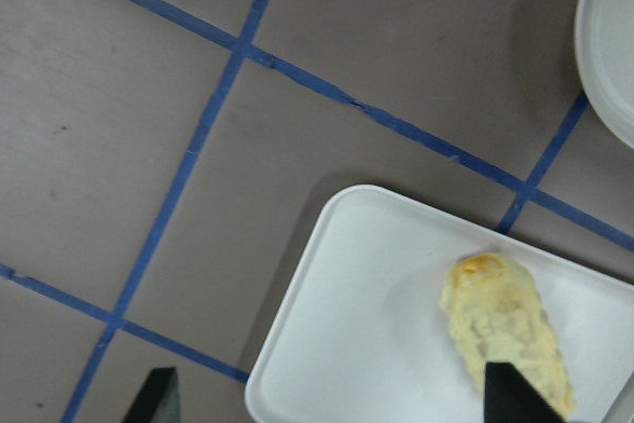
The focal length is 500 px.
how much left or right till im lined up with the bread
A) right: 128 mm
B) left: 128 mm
A) right: 128 mm
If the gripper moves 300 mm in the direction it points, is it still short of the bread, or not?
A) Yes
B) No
B) No
